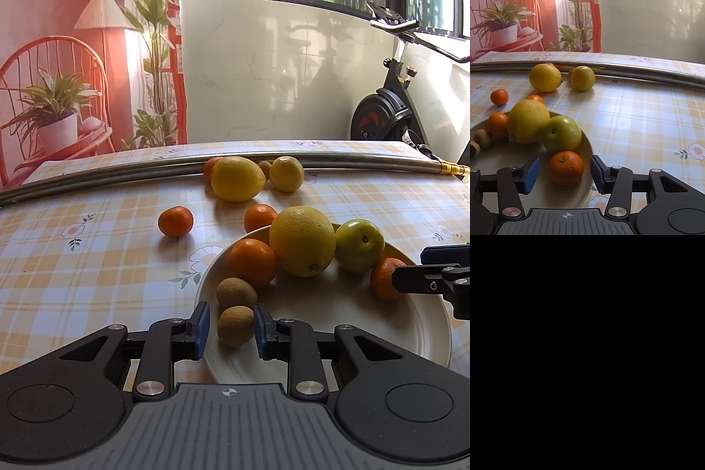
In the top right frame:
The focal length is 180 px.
To pick up the mandarin at (x=567, y=167), how wide is it across (m)? Return JSON.
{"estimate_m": 0.036}

need distance the checked tablecloth at (x=657, y=122) to the mandarin at (x=567, y=167)
I need it in m. Return JSON.
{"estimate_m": 0.163}

depth check: the checked tablecloth at (x=657, y=122) vs the mandarin at (x=567, y=167), which is farther
Return JSON.
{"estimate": "checked tablecloth"}

